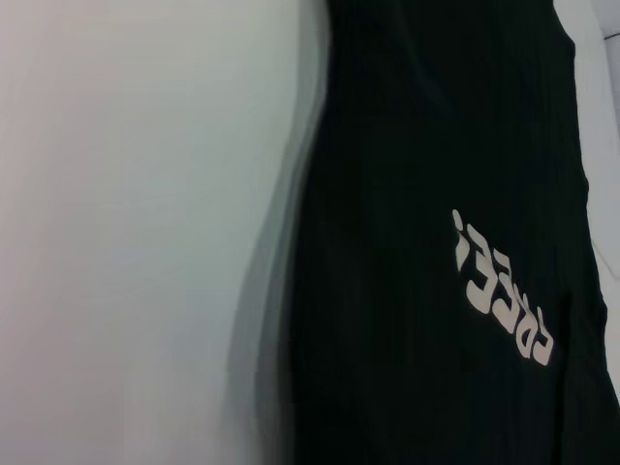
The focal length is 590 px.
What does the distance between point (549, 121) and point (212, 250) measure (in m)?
0.517

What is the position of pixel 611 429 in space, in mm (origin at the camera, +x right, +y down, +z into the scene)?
(273, 172, 528)

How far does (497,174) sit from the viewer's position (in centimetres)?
43.7

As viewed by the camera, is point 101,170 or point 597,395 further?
point 597,395

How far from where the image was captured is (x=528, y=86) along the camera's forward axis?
1.836ft

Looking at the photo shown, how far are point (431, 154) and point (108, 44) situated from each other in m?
0.209

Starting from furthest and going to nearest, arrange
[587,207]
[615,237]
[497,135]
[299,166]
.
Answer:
[615,237]
[587,207]
[497,135]
[299,166]

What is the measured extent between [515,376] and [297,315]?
0.230m

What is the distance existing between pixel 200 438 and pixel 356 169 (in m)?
0.129

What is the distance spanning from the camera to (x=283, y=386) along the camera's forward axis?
202mm

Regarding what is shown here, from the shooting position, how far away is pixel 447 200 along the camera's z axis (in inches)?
13.69

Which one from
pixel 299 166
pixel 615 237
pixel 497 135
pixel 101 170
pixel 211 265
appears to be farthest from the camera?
pixel 615 237

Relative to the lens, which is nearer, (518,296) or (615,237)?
(518,296)

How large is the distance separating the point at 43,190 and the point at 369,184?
0.479ft

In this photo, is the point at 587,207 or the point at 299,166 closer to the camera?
the point at 299,166

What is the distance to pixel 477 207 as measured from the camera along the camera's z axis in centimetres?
38.7

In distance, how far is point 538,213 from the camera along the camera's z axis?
1.656ft

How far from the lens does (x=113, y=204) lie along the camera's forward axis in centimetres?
15.9

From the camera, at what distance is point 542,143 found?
22.13 inches

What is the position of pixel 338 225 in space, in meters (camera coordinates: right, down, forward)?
(0.014, -0.004, 0.234)

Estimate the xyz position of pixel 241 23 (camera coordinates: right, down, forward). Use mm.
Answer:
(-23, -79, 221)

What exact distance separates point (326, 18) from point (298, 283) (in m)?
0.133

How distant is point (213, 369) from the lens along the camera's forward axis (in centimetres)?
17.7
